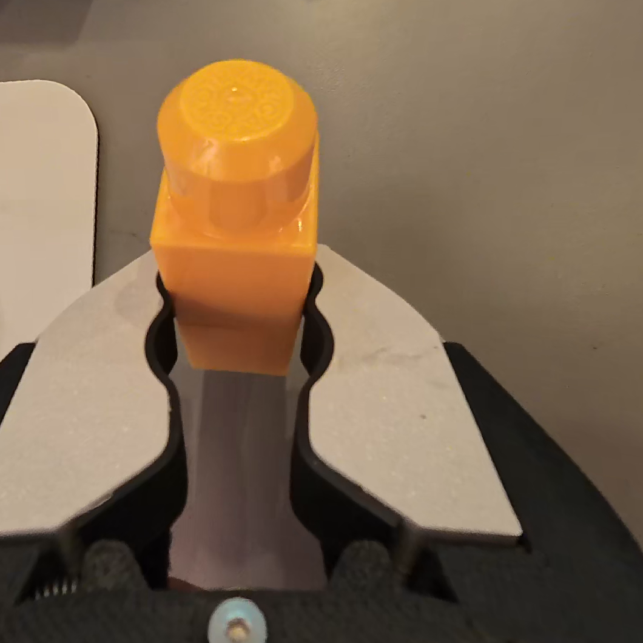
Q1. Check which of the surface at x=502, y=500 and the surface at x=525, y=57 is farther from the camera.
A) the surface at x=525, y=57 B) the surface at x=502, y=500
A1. A

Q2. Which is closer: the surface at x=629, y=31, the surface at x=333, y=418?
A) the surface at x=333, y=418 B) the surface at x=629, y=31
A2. A

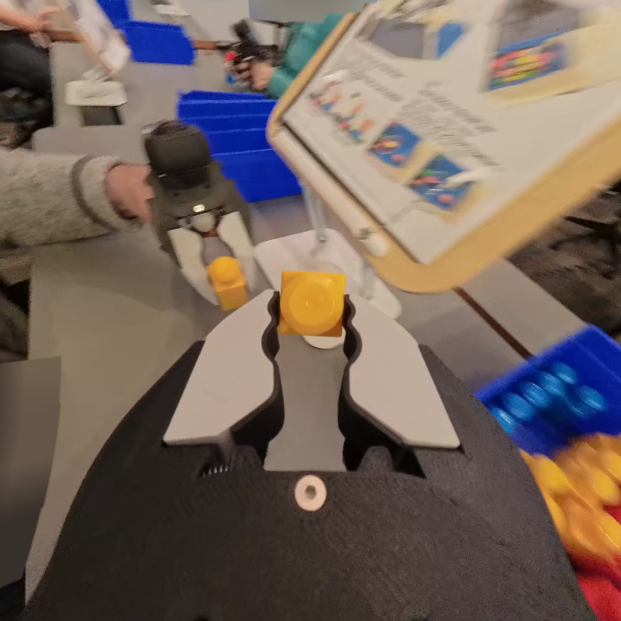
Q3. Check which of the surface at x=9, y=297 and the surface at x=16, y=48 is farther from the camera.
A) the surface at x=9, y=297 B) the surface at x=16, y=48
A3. B

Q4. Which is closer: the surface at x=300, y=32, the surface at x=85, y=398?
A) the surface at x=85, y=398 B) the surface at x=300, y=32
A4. A

